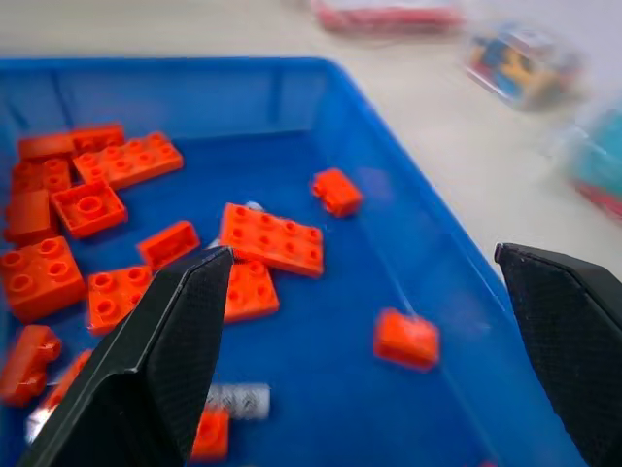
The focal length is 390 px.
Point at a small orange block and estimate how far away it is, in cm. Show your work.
Position in the image: (288, 245)
Endpoints: (221, 226), (322, 254)
Size in the image = √((322 - 221)² + (254 - 226)²) = 105 px
True size ≈ 6.0 cm
Distance from the camera = focal length · true size / size in the image = 390 · 6.0 / 105 = 22.3 cm
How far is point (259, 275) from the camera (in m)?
0.210
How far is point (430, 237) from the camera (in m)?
0.208
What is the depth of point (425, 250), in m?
0.212
